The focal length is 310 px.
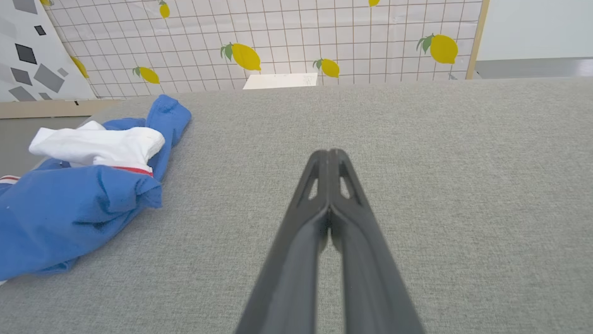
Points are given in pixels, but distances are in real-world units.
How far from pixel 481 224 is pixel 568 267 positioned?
0.194ft

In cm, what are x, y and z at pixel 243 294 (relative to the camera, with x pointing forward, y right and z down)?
(22.0, -3.6, 8.7)

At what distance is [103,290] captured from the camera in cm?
23.8

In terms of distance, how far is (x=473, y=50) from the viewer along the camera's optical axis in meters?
0.826

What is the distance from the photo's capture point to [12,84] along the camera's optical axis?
1.108 metres

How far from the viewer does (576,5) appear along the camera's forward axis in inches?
33.42

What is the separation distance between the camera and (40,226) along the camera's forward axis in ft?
0.740

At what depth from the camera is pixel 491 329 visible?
18.4 centimetres

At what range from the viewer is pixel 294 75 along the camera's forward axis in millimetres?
939

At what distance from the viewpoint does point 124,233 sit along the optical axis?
0.272 meters

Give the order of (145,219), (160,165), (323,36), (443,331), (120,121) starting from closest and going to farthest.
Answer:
(443,331), (145,219), (160,165), (120,121), (323,36)

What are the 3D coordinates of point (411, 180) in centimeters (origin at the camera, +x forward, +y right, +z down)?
(26.9, 10.2, 1.2)

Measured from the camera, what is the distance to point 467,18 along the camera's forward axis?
2.520ft

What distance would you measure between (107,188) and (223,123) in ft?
0.554

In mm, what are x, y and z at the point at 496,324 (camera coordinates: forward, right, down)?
(185, 121, 96)

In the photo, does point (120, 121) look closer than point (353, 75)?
Yes

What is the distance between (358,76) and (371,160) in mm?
701

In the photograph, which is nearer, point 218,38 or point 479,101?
point 479,101

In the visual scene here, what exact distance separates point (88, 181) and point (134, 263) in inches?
2.84

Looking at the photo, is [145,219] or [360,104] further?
[360,104]

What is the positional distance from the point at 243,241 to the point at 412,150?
18.0 centimetres

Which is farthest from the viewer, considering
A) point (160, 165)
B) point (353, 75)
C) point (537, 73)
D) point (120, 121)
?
point (537, 73)

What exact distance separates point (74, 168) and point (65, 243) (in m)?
0.055
